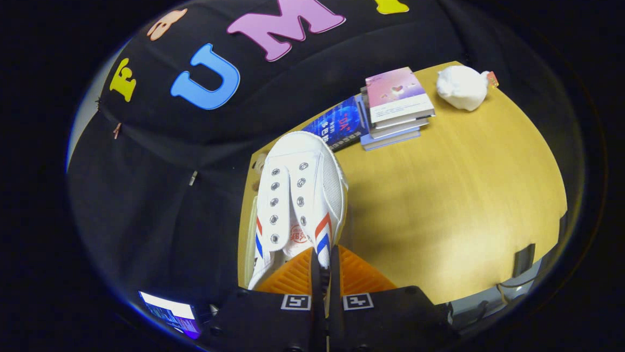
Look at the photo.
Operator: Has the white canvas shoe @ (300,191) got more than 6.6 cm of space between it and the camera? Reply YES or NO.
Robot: YES
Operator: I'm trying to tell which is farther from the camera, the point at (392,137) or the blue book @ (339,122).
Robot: Comparing the blue book @ (339,122) and the point at (392,137), the more distant object is the blue book @ (339,122).
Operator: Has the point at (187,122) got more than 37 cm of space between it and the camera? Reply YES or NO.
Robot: YES
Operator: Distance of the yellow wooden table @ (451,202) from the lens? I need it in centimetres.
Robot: The estimated depth of the yellow wooden table @ (451,202) from the camera is 27.8 cm.
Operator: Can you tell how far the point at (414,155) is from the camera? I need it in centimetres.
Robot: The point at (414,155) is at a depth of 38.6 cm.
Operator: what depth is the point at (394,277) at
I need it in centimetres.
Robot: The point at (394,277) is at a depth of 28.3 cm.
